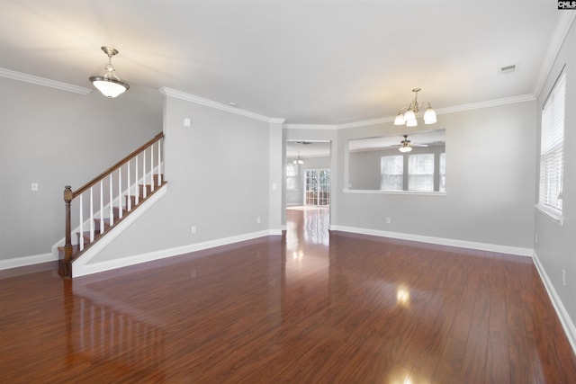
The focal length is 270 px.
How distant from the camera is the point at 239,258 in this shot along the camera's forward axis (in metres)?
4.35

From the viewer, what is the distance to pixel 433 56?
3.12 meters

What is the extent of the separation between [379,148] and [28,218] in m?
10.5

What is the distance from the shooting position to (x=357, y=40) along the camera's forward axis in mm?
2795

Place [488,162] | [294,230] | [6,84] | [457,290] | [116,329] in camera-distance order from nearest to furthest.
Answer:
1. [116,329]
2. [457,290]
3. [6,84]
4. [488,162]
5. [294,230]

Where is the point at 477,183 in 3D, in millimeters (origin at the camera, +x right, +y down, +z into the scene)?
(3444, -164, 4945)

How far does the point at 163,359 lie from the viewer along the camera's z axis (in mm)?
1846

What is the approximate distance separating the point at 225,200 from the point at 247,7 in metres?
3.59

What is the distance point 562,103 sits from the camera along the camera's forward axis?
2947 mm

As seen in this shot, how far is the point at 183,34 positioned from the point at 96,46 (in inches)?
42.2

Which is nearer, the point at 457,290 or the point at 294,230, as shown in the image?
the point at 457,290

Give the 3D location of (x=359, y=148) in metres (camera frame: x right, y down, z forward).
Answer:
(2.93, -1.77, 11.12)

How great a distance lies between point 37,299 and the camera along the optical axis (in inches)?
109

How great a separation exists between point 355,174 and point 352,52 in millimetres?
9123

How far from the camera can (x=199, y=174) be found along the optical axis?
4852 mm

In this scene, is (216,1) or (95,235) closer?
(216,1)

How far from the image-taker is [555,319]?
241 centimetres

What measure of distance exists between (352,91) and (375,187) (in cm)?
767

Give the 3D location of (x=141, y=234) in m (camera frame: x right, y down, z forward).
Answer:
(-2.18, 0.63, 4.06)

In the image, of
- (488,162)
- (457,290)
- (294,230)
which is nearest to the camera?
(457,290)

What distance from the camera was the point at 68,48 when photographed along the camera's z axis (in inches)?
119

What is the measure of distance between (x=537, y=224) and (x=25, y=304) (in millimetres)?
6496
